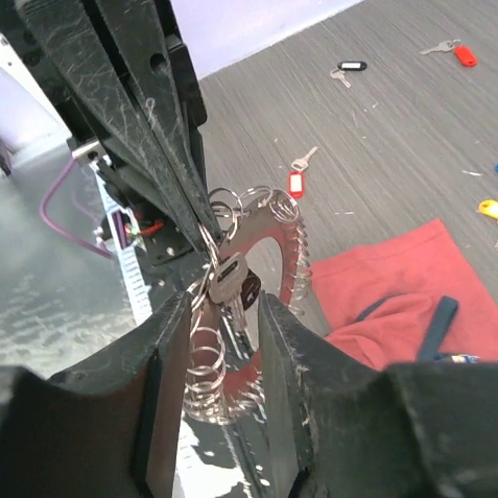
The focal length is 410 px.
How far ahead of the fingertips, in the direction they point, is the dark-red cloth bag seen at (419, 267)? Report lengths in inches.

9.0 inches

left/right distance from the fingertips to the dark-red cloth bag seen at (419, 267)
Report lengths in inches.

right by 9.4 inches

